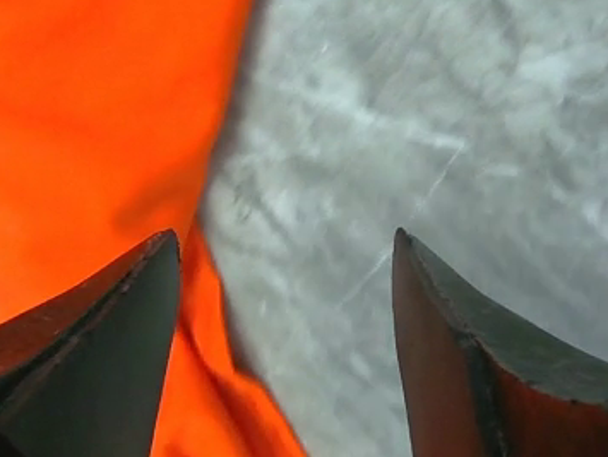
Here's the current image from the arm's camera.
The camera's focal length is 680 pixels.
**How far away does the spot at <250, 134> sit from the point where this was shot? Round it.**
Roughly 20 centimeters from the viewpoint.

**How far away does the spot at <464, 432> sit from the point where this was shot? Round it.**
Roughly 8 centimeters from the viewpoint.

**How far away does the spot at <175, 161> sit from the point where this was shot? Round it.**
Roughly 20 centimeters from the viewpoint.

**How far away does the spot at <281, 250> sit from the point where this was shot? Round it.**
Roughly 21 centimeters from the viewpoint.

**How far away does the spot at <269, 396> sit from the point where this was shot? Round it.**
Roughly 24 centimeters from the viewpoint.

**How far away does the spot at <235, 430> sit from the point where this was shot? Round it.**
Roughly 24 centimeters from the viewpoint.

